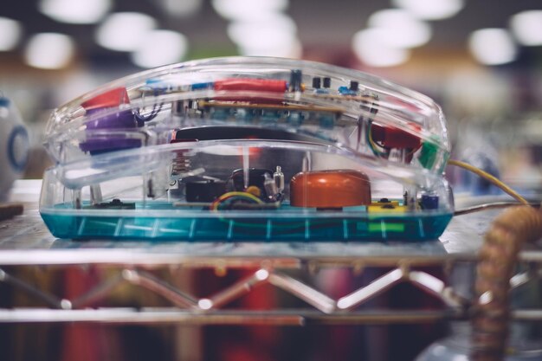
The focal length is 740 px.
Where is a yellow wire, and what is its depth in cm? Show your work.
Location: (489, 179)
Endpoints: (449, 159), (528, 202)
Size in the image = sqrt((528 - 449)**2 + (202 - 159)**2) = 90 px
Real size ~ 5.1 cm
Distance from the camera = focal length * real size / size in the image = 740 * 5.1 / 90 = 41.9 cm
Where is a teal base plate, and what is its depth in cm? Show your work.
Location: (242, 228)
Endpoints: (45, 221), (447, 224)
Size in the image = sqrt((447 - 45)**2 + (224 - 221)**2) = 402 px
Real size ~ 20.3 cm
Distance from the camera = focal length * real size / size in the image = 740 * 20.3 / 402 = 37.4 cm
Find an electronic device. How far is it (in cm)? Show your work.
Location: (248, 157)
Endpoints: (50, 154), (448, 154)
Size in the image = 448 - 50 = 398 px
Real size ~ 20.9 cm
Distance from the camera = focal length * real size / size in the image = 740 * 20.9 / 398 = 38.9 cm
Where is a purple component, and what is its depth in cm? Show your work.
Location: (112, 138)
Endpoints: (79, 145), (137, 124)
Size in the image = sqrt((137 - 79)**2 + (145 - 124)**2) = 62 px
Real size ~ 3.2 cm
Distance from the camera = focal length * real size / size in the image = 740 * 3.2 / 62 = 38.2 cm
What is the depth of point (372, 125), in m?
0.391
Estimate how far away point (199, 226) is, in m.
0.374
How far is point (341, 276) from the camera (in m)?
0.356
